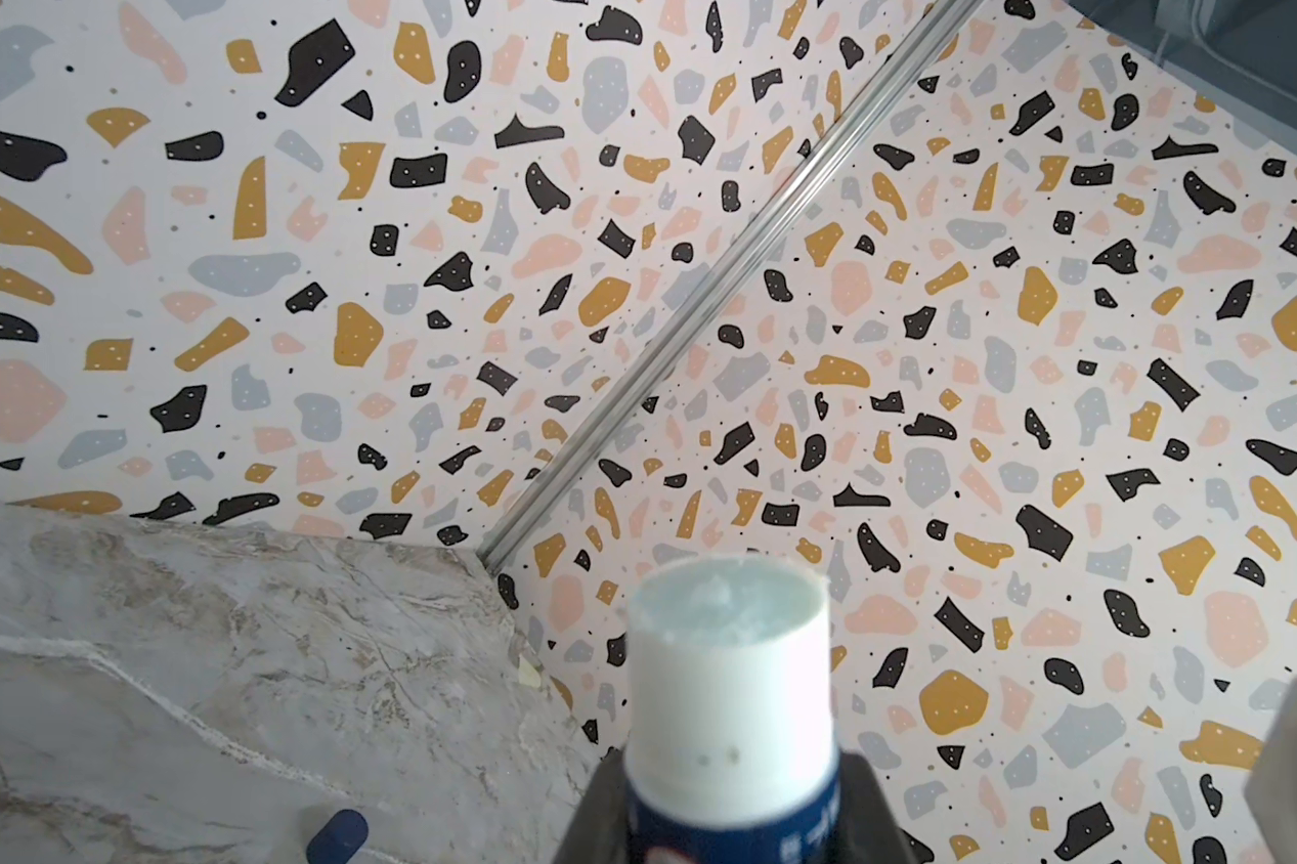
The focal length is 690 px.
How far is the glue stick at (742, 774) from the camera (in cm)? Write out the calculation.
True size ~ 2.3 cm
Endpoints: (628, 778), (836, 772)
Size in the image = sqrt((836 - 628)**2 + (778 - 772)**2) = 208 px
Depth = focal length * true size / size in the image = 690 * 2.3 / 208 = 7.6 cm
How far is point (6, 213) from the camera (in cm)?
38.2
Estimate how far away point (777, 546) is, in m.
0.786
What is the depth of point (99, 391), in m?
0.470
